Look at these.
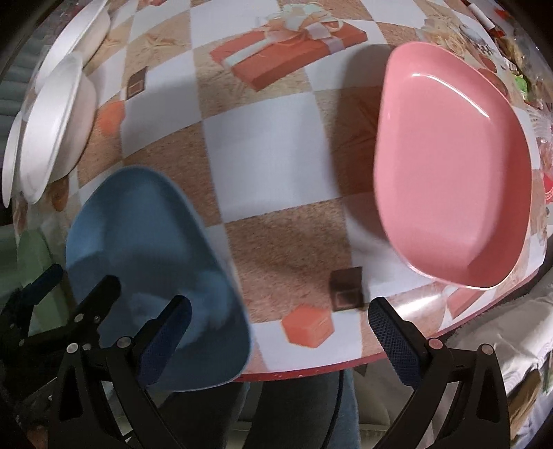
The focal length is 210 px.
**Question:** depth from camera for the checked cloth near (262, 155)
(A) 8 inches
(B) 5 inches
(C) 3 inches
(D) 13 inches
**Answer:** (B)

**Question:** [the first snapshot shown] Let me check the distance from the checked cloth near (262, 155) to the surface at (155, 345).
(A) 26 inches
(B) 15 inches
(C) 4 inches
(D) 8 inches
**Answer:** (C)

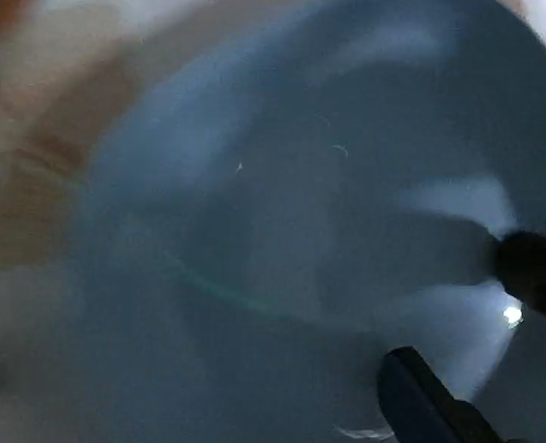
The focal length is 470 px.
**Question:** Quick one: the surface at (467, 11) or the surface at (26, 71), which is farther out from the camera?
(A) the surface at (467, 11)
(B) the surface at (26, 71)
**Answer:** (A)

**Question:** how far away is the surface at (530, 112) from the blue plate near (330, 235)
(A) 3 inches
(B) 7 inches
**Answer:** (A)

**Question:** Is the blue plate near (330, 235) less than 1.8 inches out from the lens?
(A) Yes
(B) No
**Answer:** (B)

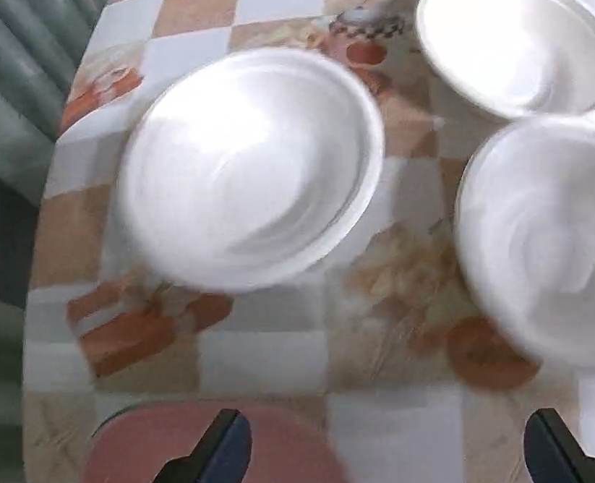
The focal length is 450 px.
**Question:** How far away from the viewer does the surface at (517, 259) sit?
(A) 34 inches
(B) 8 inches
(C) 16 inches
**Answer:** (B)

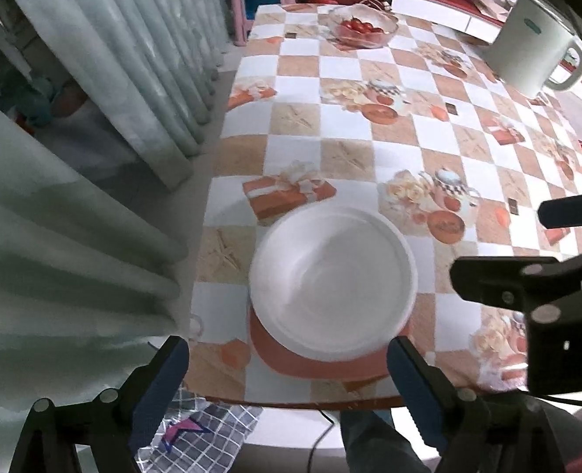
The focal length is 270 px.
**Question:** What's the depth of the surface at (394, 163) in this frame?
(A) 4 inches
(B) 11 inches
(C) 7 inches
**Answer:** (B)

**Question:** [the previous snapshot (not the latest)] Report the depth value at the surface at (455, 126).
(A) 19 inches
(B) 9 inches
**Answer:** (B)

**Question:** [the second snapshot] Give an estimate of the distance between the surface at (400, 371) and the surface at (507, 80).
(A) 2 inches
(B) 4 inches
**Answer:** (B)

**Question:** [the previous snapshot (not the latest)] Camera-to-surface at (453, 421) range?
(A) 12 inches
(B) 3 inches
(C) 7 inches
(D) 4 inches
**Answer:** (C)

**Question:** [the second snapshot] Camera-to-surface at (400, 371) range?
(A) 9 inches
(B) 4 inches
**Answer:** (B)

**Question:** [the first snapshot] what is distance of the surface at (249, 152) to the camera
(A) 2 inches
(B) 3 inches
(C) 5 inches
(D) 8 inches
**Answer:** (C)

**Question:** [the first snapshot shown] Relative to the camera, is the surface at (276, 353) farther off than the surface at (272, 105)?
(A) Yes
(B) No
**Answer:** (A)

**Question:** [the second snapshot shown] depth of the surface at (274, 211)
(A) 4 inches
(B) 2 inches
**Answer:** (A)

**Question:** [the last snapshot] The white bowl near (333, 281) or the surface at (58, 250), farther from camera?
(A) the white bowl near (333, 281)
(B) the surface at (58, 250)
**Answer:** (B)

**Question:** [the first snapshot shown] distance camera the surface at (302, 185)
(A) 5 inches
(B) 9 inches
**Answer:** (A)

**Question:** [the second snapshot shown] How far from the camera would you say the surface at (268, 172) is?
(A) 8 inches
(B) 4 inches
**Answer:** (B)

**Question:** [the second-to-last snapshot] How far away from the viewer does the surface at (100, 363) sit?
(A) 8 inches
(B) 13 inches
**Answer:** (A)

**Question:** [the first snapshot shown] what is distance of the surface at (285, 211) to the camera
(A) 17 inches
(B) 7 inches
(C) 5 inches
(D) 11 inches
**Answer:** (C)

